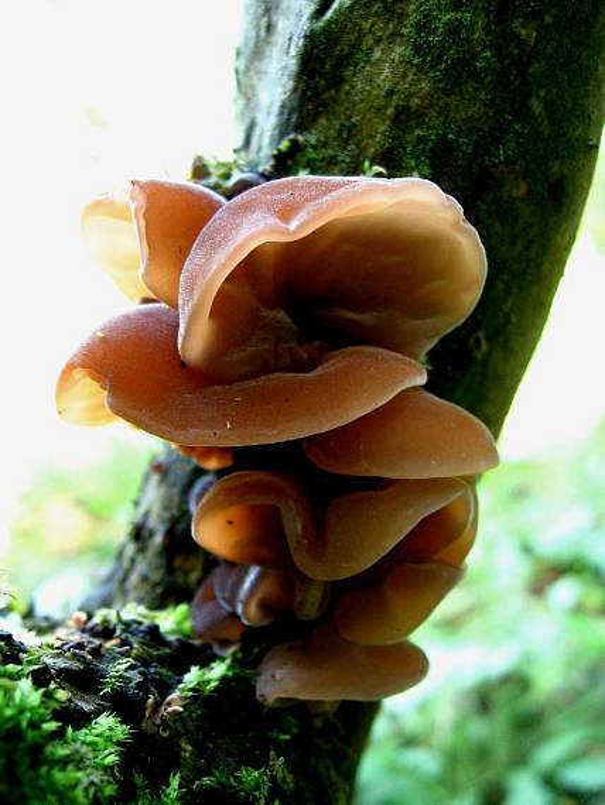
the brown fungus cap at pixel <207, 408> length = 63 mm
